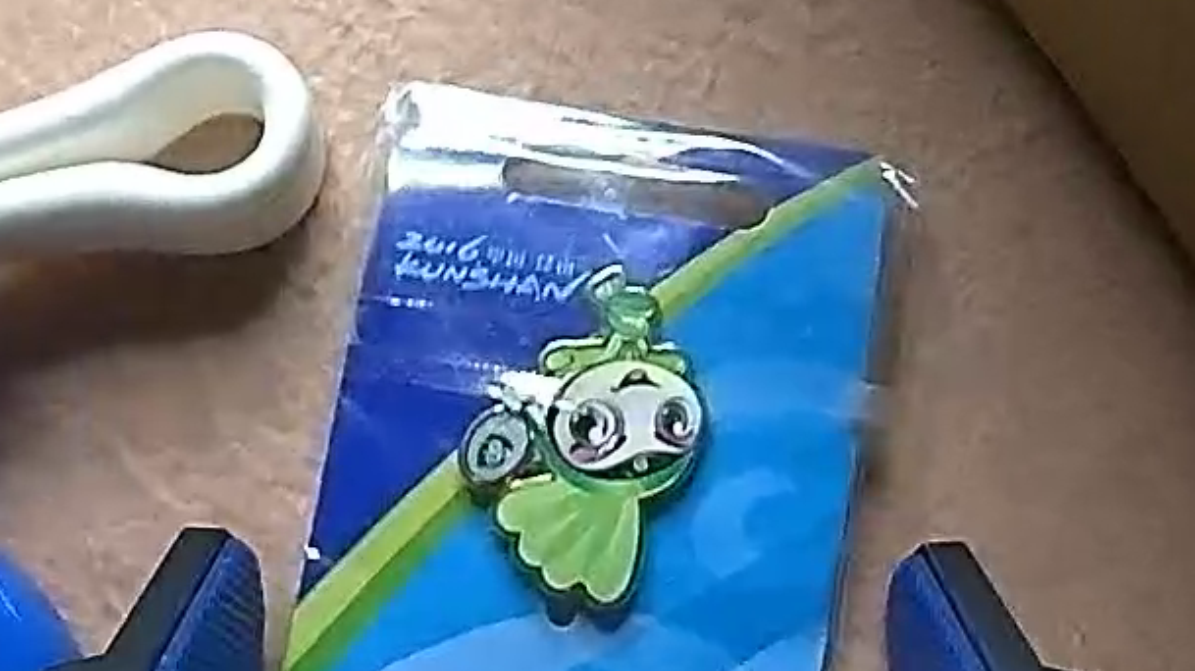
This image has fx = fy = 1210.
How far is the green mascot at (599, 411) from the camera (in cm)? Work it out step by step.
Actual span ≈ 3.3 cm
Edge pixels: (522, 574), (660, 285)
Span in the image = √((660 − 522)² + (574 − 285)²) = 320 px
Depth = focal length × actual span / span in the image = 1210 × 3.3 / 320 = 12.5 cm
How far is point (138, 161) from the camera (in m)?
0.133
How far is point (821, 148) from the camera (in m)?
0.130
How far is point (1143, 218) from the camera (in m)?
0.135
